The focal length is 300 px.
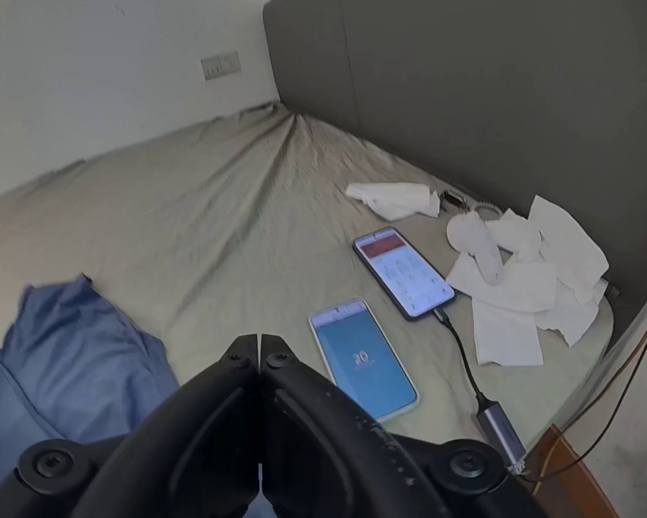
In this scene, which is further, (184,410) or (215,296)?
(215,296)

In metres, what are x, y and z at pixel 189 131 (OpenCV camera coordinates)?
(-0.571, -0.547, 1.125)

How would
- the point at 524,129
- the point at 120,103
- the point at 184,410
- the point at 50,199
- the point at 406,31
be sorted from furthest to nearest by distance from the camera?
the point at 120,103 > the point at 50,199 > the point at 406,31 > the point at 524,129 > the point at 184,410

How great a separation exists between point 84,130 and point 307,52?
1071 mm

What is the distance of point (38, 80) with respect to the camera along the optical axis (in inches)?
28.72

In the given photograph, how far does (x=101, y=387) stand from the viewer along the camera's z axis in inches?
10.87

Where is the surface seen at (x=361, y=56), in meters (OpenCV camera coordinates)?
(0.111, -0.470, 0.603)

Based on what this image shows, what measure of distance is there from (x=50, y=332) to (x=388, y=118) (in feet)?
2.600

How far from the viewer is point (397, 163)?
660 mm

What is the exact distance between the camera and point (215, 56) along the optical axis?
3.519ft

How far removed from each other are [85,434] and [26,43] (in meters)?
1.560

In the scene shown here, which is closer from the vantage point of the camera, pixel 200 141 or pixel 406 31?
pixel 406 31

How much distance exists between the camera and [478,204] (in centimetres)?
49.6

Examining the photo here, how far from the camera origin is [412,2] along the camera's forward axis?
39.2 cm

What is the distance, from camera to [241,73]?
1172mm

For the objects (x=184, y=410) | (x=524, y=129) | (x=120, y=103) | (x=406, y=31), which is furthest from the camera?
(x=120, y=103)

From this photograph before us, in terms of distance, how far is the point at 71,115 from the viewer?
904 millimetres

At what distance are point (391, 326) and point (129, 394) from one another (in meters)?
0.312

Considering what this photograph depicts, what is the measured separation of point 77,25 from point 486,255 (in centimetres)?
161.1

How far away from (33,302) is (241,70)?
127.1 centimetres

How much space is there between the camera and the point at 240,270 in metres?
0.435

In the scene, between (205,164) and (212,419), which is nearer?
(212,419)

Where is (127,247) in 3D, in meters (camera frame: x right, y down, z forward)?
(-0.377, -0.011, 0.497)
